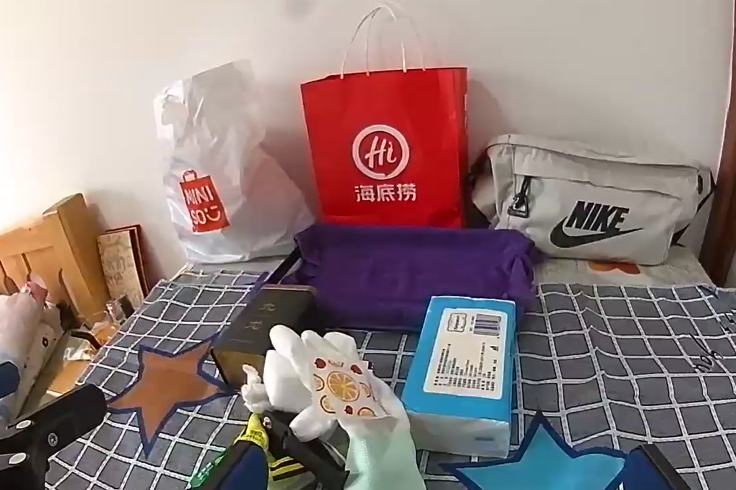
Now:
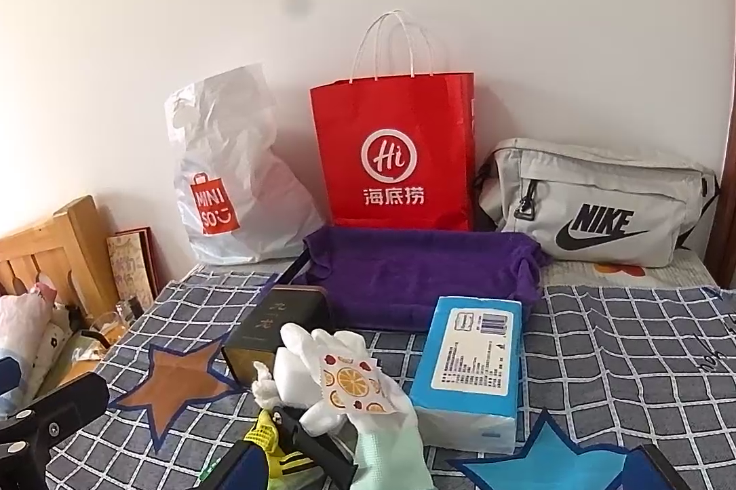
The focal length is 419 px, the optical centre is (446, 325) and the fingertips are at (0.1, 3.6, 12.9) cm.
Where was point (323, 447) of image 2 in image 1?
[314, 452]
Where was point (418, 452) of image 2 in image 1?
[410, 456]
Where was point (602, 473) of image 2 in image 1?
[597, 477]
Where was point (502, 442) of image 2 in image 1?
[495, 446]
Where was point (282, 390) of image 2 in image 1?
[272, 394]
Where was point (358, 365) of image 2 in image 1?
[349, 368]
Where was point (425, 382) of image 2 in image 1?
[417, 385]
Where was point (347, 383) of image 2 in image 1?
[337, 388]
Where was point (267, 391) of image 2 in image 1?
[257, 395]
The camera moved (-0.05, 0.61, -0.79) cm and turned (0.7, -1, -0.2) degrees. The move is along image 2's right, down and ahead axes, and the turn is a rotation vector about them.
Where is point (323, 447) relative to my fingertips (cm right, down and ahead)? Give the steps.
In image 1: (314, 452)
Lens distortion: too large to triangulate
Estimated depth ≈ 31.3 cm
Right of the camera ≈ -9.7 cm
Down from the camera ≈ 9.7 cm
From the fingertips = (right, down, depth) - fingertips = (-9.7, 9.7, 31.3) - (0.1, 3.6, 12.9) = (-9.8, 6.1, 18.4) cm
Between the fingers? no
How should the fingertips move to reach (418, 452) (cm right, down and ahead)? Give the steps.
In image 1: (410, 456)
Lens distortion: too large to triangulate
Estimated depth ≈ 31.8 cm
Right of the camera ≈ -2.2 cm
Down from the camera ≈ 10.0 cm
From the fingertips = (right, down, depth) - fingertips = (-2.2, 10.0, 31.8) - (0.1, 3.6, 12.9) = (-2.3, 6.4, 18.9) cm
Between the fingers? no
